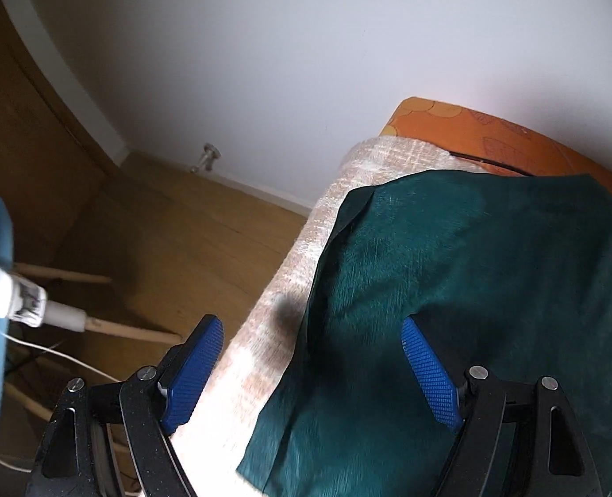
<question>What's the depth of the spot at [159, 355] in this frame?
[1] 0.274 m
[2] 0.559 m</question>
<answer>2</answer>
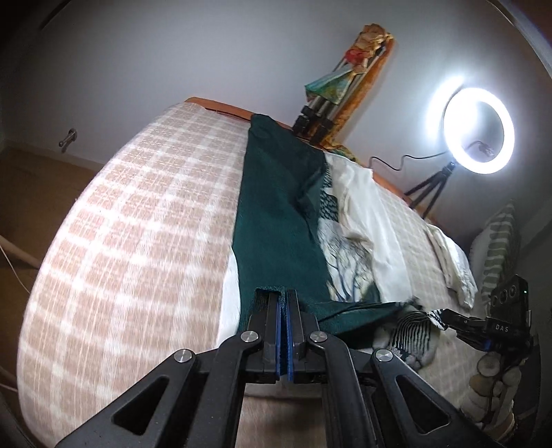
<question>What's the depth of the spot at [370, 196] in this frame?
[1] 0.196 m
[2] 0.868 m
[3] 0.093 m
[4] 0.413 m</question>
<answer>4</answer>
